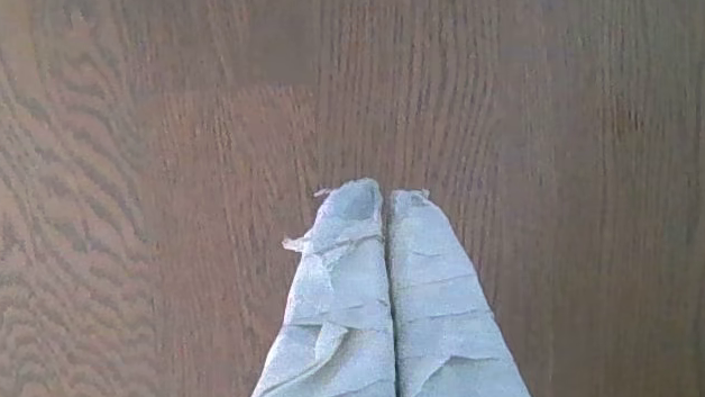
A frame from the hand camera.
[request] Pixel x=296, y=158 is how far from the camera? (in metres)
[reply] 0.541 m
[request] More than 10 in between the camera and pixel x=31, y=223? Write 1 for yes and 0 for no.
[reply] 1
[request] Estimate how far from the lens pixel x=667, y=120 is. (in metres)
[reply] 0.532 m
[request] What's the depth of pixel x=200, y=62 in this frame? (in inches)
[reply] 21.1 in
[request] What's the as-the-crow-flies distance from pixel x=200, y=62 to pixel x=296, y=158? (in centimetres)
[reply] 10.0 cm
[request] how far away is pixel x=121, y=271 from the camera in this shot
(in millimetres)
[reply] 553 mm
